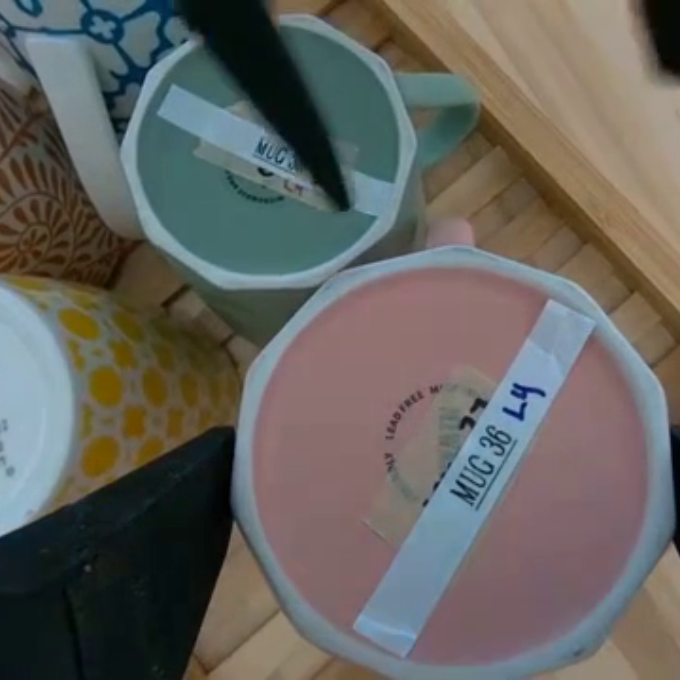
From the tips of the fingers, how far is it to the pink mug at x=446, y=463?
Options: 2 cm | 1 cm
1 cm
